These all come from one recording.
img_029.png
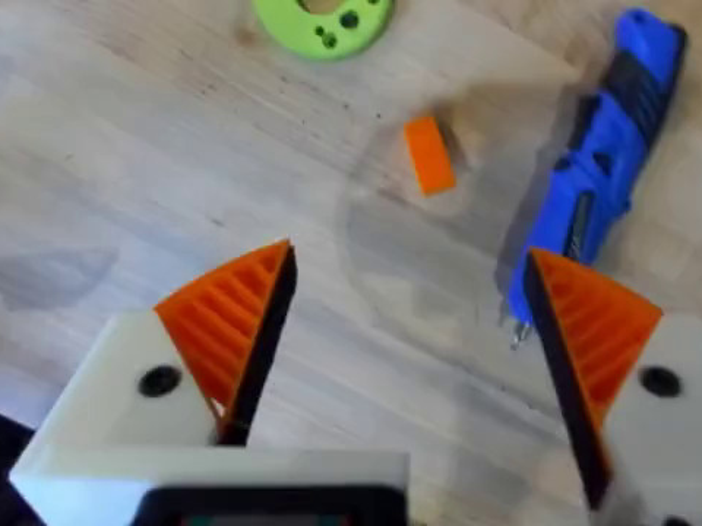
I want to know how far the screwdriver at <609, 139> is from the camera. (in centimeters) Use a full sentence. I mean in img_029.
Relative to the camera, the screwdriver at <609, 139> sits at a depth of 31.8 centimetres.
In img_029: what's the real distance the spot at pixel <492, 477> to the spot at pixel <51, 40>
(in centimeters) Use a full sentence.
Measured in 3D, the distance from the spot at pixel <492, 477> to the spot at pixel <51, 40> is 46.2 centimetres.
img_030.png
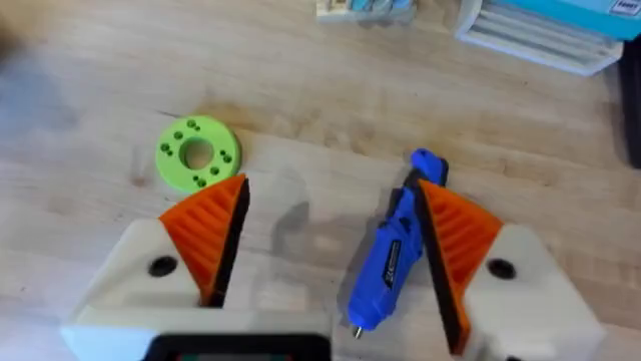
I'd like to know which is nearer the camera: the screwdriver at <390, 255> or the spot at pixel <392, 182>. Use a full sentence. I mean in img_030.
Measured from the camera, the closer of the screwdriver at <390, 255> and the spot at pixel <392, 182> is the screwdriver at <390, 255>.
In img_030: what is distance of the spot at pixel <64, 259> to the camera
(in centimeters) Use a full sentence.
The distance between the lens and the spot at pixel <64, 259> is 39.4 centimetres.
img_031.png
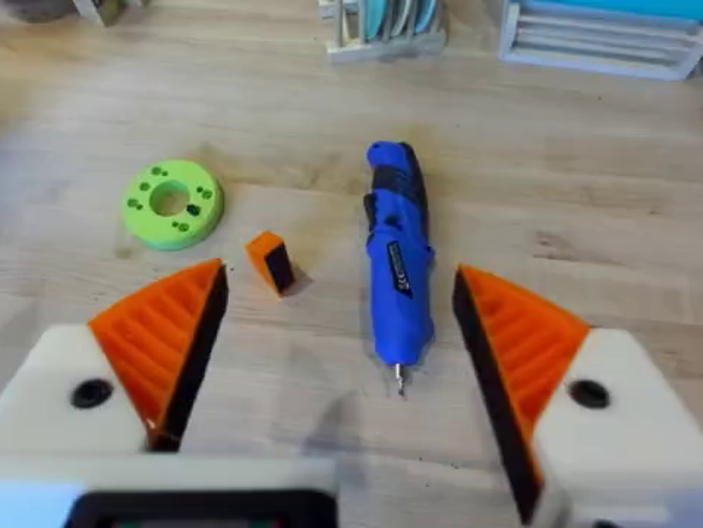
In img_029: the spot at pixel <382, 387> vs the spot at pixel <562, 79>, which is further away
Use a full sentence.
Of the spot at pixel <382, 387> and the spot at pixel <562, 79>, the more remote from the camera is the spot at pixel <382, 387>.
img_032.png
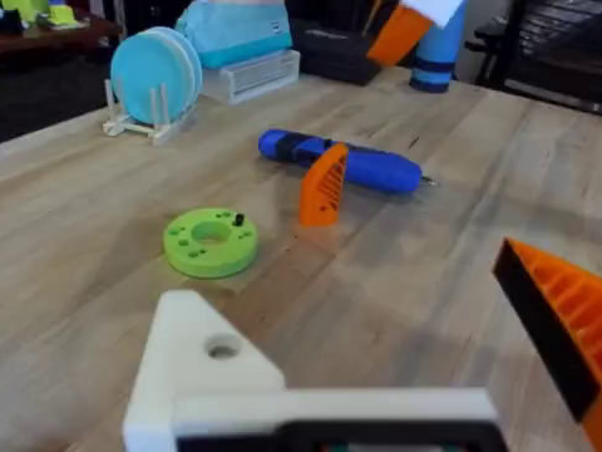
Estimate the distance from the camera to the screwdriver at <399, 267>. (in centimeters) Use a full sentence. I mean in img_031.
The camera's distance to the screwdriver at <399, 267> comes out to 43.0 centimetres.
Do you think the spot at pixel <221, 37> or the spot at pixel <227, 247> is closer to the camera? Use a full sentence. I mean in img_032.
Between the spot at pixel <221, 37> and the spot at pixel <227, 247>, the lens is nearest to the spot at pixel <227, 247>.
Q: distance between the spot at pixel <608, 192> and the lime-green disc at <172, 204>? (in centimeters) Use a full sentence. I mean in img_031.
The lime-green disc at <172, 204> lies at a distance from the spot at pixel <608, 192> of about 40.8 centimetres.
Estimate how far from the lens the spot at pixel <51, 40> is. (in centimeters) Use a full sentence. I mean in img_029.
Seen from the camera, the spot at pixel <51, 40> lies at a depth of 38.9 centimetres.
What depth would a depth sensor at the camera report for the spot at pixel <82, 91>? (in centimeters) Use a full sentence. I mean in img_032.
Seen from the camera, the spot at pixel <82, 91> lies at a depth of 281.8 centimetres.
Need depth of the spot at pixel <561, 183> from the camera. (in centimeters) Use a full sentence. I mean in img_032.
The camera's distance to the spot at pixel <561, 183> comes out to 62.3 centimetres.
